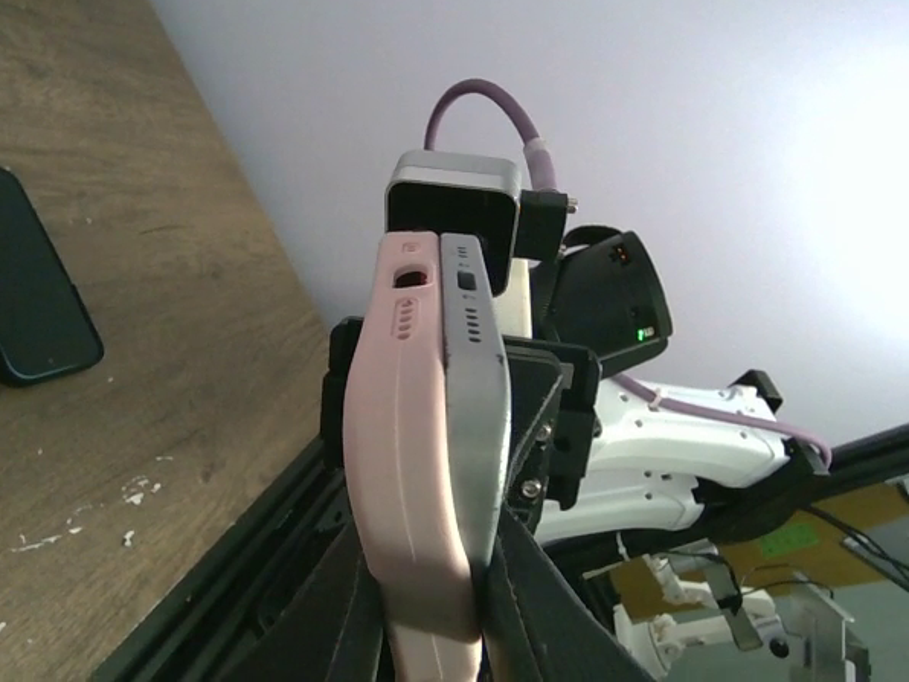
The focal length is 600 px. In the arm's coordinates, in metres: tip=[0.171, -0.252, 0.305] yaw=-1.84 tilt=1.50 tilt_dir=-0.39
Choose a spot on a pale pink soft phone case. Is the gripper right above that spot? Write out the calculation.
Pale pink soft phone case: at (409, 469)
Going straight down, the gripper lands: left of the picture
Error right in the picture ≈ -0.023 m (as if seen from straight overhead; perspective puts the point's pixel right of the landing spot)
Error up in the picture ≈ -0.008 m
Picture right, in the arm's axes = (cos(yaw), sin(yaw)) = (cos(-1.84), sin(-1.84)) = (-0.266, -0.964)
Picture up, in the arm's axes = (-sin(yaw), cos(yaw)) = (0.964, -0.266)
Move = error right × picture right + error up × picture up = -0.023 × (-0.266, -0.964) + (-0.008) × (0.964, -0.266) = (-0.002, 0.024) m
Goal = tip + move = (0.171, -0.252) + (-0.002, 0.024) = (0.169, -0.228) m
Distance to move = √((-0.002)² + 0.024²) = 0.024 m
Lined up (within 0.02 m)? 0.024 ≥ 0.02, so no
